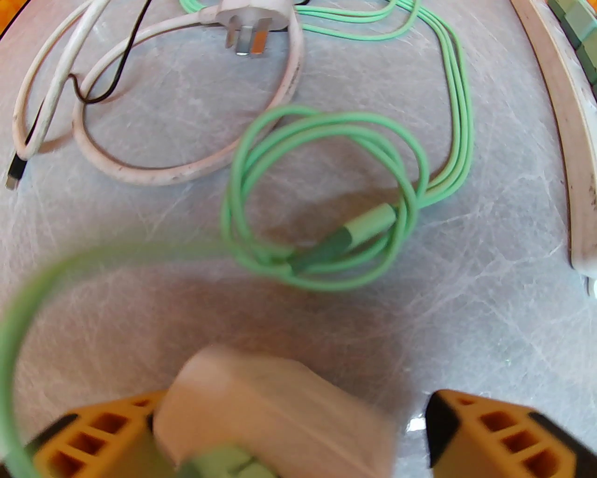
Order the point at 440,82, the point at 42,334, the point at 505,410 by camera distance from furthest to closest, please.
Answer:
1. the point at 440,82
2. the point at 42,334
3. the point at 505,410

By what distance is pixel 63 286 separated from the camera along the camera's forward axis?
116mm

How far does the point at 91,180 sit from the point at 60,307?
63 mm

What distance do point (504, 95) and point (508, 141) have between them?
0.117 feet

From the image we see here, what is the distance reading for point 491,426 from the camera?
0.216 feet

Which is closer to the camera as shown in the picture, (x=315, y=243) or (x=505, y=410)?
(x=505, y=410)

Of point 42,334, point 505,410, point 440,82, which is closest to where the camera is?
point 505,410

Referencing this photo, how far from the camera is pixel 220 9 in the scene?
0.108 metres

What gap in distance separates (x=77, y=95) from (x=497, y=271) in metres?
0.237

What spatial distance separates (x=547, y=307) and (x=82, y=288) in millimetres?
229

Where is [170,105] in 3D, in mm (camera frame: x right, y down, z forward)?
(-60, -69, 128)

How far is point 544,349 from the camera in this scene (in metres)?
0.115

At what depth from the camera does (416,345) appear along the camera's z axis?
116 mm

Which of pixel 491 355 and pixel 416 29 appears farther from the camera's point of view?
pixel 416 29

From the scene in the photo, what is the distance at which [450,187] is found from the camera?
0.123 meters

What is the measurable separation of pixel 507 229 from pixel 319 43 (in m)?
0.132

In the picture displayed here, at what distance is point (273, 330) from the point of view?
11.6 centimetres

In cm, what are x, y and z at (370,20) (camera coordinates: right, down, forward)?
(4.3, -13.0, 13.6)

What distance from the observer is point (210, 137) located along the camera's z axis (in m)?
0.126

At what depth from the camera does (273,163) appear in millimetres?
125

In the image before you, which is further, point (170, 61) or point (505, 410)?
point (170, 61)

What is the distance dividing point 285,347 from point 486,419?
77mm

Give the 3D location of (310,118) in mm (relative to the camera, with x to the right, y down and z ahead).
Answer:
(6, -54, 122)
